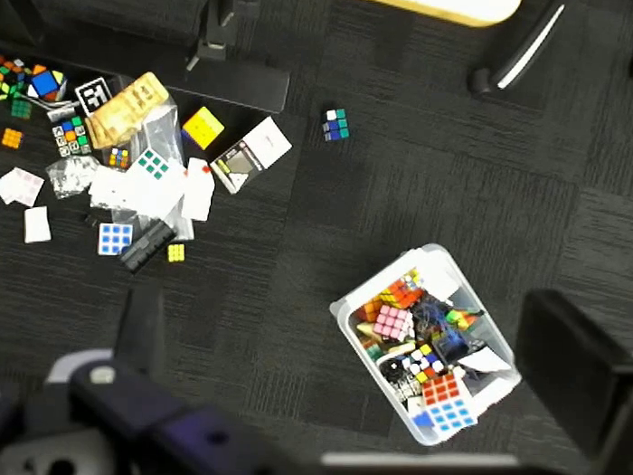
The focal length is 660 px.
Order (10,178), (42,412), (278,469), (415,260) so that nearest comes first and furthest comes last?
1. (278,469)
2. (42,412)
3. (10,178)
4. (415,260)

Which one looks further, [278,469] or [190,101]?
[190,101]

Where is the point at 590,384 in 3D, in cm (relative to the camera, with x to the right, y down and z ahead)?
(5.3, 2.9, 14.0)

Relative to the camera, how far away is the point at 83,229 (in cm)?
125.9

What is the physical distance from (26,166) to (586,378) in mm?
1254

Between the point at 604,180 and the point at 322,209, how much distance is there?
63.1 cm

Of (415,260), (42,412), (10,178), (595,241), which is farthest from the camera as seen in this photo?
(595,241)

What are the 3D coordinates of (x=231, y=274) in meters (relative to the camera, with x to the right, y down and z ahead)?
(-0.175, 0.076, 1.353)

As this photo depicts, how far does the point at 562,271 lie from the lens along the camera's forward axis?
1542 millimetres

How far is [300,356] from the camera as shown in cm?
140.1

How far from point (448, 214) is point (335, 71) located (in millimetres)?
387

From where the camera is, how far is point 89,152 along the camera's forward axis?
4.038 ft

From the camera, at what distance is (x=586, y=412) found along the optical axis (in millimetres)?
142

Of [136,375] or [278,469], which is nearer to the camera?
[278,469]

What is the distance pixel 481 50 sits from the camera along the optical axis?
1453 millimetres

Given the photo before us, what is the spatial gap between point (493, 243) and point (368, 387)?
0.409 m

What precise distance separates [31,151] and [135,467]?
4.129 feet

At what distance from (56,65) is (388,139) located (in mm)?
684

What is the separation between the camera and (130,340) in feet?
0.411

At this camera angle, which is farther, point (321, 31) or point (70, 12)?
point (321, 31)

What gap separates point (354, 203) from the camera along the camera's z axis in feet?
4.621

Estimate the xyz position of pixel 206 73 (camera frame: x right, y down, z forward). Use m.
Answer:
(-0.211, -0.314, 1.256)

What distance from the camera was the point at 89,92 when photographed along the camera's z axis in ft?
3.981
